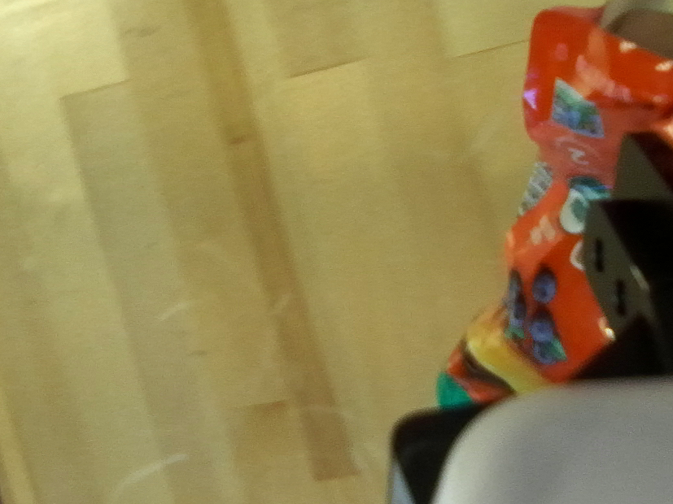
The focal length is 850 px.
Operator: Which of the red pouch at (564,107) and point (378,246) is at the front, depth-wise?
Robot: The red pouch at (564,107).
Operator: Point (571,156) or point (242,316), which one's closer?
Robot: Point (571,156).
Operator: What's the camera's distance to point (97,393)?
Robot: 32.7 centimeters.
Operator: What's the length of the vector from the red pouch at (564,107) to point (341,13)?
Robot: 13.1 centimeters.
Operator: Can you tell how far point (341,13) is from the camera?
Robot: 28.3 centimeters.
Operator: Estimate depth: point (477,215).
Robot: 29.0 centimeters.
